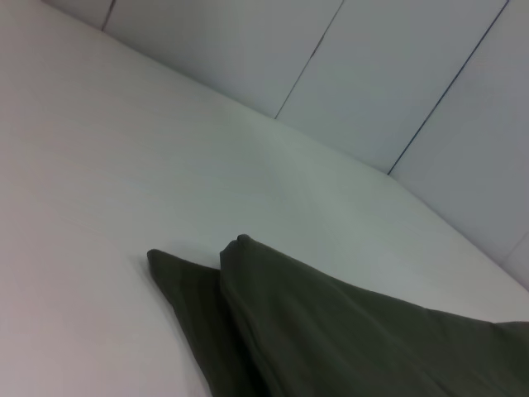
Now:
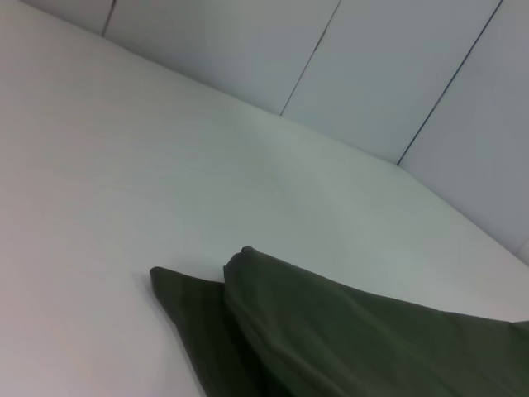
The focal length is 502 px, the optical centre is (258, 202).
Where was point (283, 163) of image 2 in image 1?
[277, 163]
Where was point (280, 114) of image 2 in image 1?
[275, 117]
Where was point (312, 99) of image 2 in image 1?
[307, 104]
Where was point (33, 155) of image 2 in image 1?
[34, 138]
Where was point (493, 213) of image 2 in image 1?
[480, 224]
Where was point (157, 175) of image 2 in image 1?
[154, 166]
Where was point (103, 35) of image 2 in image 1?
[103, 29]
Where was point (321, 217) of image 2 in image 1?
[313, 216]
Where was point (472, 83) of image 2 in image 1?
[463, 95]
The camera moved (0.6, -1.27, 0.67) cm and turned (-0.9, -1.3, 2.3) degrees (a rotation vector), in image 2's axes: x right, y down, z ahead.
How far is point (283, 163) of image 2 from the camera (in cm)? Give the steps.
Match in image 1: (277, 163)
Lens distortion: small
With the camera's turn undone = (277, 163) rotated by (0.9, 1.3, -2.3) degrees = (287, 154)
Shift in y = 154 - 163 = -9 px, too small to triangulate
Estimated depth ≈ 75.5 cm
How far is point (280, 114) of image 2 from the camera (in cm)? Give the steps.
Match in image 1: (275, 117)
Lens distortion: small
With the camera's turn undone = (275, 117) rotated by (0.9, 1.3, -2.3) degrees = (283, 108)
Shift in y = 108 - 114 = -6 px, too small to triangulate
Estimated depth ≈ 109.1 cm
